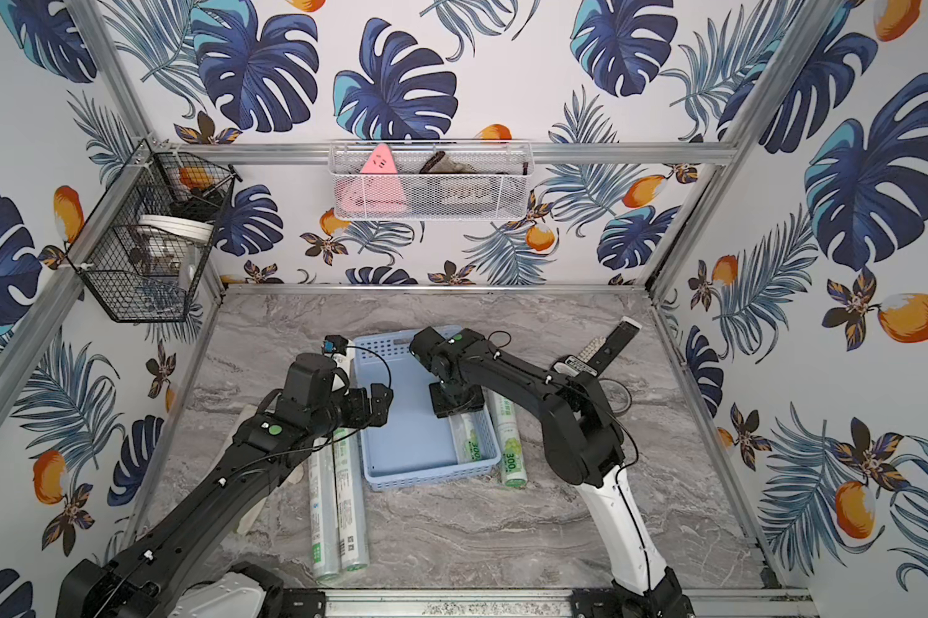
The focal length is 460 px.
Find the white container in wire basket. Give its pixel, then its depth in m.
(185, 249), 0.819 m
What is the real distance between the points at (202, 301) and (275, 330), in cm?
23.7
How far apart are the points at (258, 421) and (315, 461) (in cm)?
32.9
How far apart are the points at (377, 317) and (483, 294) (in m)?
0.294
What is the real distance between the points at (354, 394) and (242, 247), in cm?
67.1
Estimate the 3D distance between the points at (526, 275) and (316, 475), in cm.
76.3
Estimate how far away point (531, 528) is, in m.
0.857
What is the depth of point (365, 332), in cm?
114.2
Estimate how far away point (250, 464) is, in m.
0.529
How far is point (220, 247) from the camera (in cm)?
119.0
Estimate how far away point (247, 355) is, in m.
1.100
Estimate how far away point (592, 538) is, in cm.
84.6
